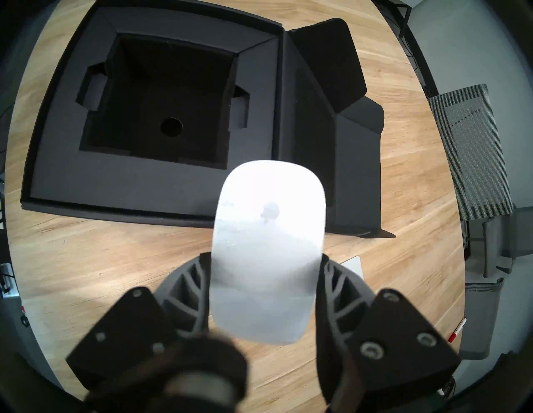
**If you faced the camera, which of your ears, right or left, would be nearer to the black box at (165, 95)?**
Right.

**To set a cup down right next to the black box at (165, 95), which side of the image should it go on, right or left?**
Left.

